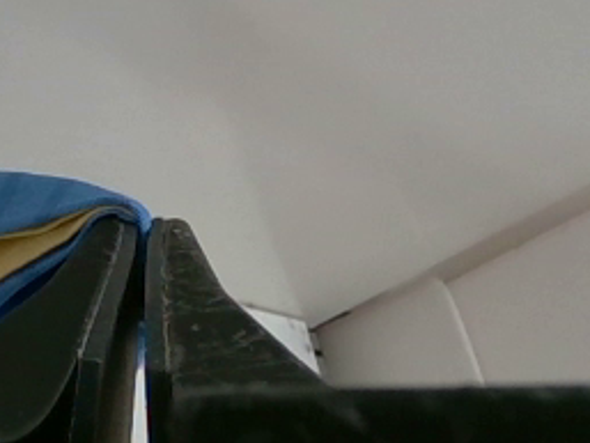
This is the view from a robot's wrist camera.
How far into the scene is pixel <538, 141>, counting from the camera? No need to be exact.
0.79 m.
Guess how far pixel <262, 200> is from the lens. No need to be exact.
0.73 m.
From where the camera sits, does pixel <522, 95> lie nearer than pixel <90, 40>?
Nope.
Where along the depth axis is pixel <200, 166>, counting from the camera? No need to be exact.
0.65 m.
